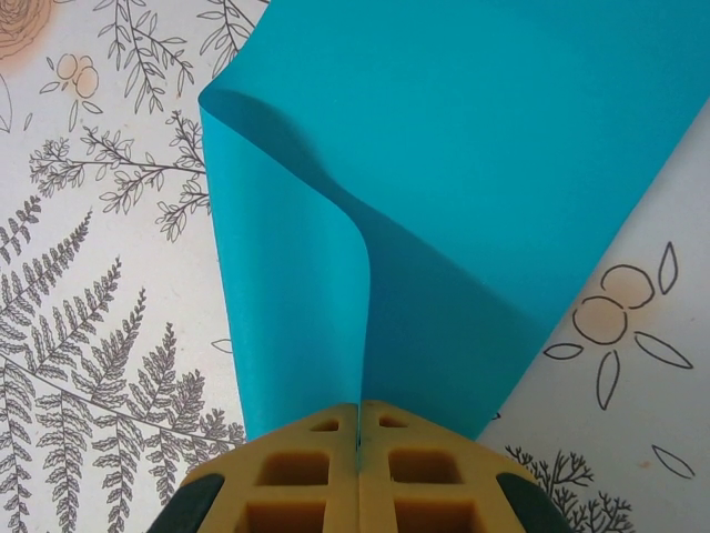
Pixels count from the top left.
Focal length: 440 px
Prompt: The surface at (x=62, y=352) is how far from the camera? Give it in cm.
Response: 12.7 centimetres

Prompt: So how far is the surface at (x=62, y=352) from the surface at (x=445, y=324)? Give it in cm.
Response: 11.2 centimetres

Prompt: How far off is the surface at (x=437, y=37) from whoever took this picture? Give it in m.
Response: 0.090 metres

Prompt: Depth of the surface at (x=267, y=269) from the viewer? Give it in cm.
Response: 10.0 centimetres

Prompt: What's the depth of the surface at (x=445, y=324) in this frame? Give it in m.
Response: 0.088 metres

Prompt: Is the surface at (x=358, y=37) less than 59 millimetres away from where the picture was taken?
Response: no

